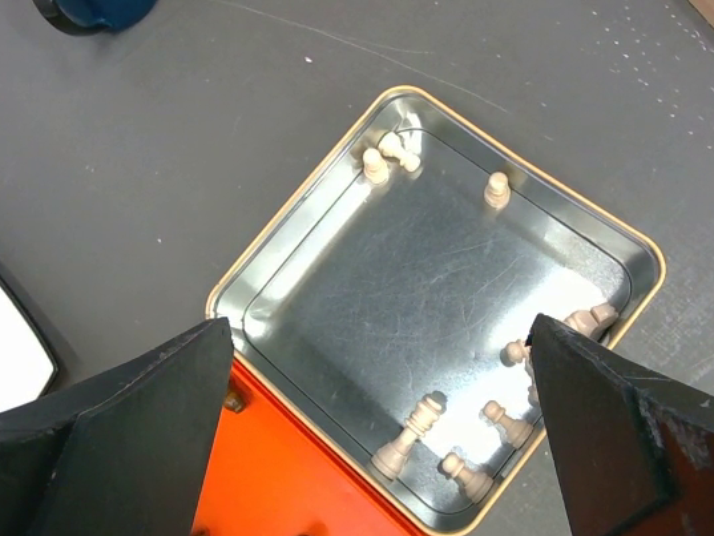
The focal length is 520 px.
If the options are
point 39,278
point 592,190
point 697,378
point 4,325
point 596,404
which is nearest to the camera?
point 596,404

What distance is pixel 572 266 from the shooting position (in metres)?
0.31

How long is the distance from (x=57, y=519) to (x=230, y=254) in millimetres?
290

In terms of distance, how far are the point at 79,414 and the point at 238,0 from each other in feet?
1.32

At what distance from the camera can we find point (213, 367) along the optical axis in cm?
13.6

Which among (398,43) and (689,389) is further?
(398,43)

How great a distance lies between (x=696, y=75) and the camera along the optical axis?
0.32 meters

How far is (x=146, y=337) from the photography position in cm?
35.2

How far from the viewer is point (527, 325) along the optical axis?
305 mm

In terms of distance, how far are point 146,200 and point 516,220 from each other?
0.846ft

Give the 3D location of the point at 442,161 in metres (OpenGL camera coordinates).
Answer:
(0.056, 0.070, -0.338)

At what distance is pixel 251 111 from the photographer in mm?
379

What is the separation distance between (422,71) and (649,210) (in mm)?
177

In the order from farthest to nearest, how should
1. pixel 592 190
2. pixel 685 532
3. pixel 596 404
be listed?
pixel 592 190, pixel 596 404, pixel 685 532

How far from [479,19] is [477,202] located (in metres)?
0.14

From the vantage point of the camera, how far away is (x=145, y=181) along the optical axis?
0.38 metres

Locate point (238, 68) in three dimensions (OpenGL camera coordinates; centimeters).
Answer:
(-8.9, 15.0, -39.0)

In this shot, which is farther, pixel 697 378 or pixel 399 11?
pixel 399 11

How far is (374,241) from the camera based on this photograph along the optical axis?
335 mm

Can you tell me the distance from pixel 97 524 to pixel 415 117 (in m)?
0.29

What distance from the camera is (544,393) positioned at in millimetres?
134

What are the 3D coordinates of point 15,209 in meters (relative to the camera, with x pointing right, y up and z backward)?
(-0.258, 0.044, -0.398)
